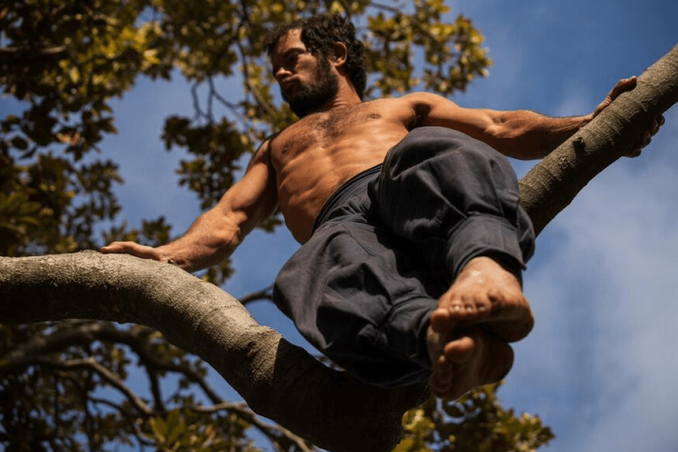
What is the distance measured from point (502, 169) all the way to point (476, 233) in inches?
13.2

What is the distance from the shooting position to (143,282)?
9.60 ft

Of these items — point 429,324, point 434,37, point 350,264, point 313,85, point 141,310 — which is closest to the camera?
point 429,324

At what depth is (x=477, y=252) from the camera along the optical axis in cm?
211

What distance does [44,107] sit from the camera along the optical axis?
6.30 meters

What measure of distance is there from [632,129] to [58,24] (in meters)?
4.84

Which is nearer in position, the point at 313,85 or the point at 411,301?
the point at 411,301

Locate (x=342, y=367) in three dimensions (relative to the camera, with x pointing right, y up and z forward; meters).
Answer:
(0.01, -0.39, 2.41)

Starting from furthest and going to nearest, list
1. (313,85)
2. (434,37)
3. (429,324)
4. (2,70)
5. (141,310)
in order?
(434,37) → (2,70) → (313,85) → (141,310) → (429,324)

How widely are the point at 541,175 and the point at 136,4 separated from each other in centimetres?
728

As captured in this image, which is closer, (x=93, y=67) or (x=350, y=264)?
(x=350, y=264)

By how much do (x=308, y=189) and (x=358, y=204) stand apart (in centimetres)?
62

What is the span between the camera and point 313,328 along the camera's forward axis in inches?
96.4

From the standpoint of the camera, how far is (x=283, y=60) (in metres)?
4.35

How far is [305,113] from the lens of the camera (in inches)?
166

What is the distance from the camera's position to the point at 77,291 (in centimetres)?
299

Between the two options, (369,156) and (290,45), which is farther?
(290,45)

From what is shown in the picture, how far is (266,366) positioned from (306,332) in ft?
0.59

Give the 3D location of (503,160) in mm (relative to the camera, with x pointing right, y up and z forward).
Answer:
(477, 190, 2503)

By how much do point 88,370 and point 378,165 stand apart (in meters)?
4.66

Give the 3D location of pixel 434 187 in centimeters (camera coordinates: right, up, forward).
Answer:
(27, 11, 240)

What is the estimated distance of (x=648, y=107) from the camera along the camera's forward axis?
9.43 feet

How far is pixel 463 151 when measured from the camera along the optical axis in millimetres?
2447
